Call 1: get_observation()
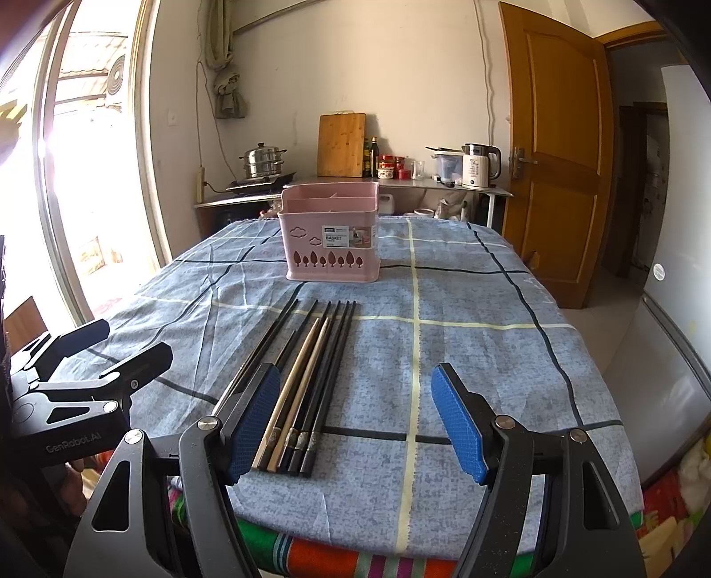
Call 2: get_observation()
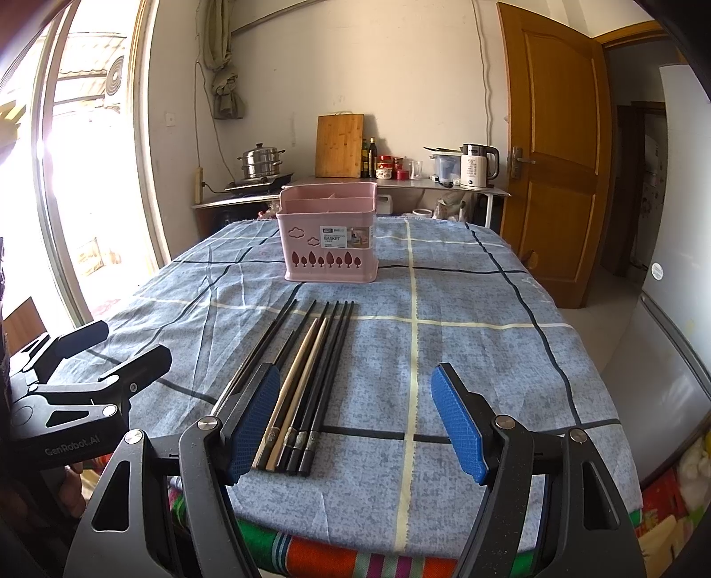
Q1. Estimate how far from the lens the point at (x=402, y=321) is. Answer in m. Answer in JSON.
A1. {"estimate_m": 0.320}

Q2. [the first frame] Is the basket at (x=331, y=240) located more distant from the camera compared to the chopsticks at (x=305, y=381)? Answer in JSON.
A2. {"estimate": true}

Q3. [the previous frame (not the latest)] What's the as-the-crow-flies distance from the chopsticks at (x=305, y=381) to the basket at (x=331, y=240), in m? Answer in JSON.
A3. {"estimate_m": 0.220}

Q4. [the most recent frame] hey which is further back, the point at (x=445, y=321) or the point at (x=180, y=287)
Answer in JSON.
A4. {"estimate": "point at (x=180, y=287)"}

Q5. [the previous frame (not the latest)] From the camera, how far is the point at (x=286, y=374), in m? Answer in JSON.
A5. {"estimate_m": 0.257}

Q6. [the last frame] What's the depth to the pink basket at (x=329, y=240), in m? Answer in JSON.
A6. {"estimate_m": 0.394}

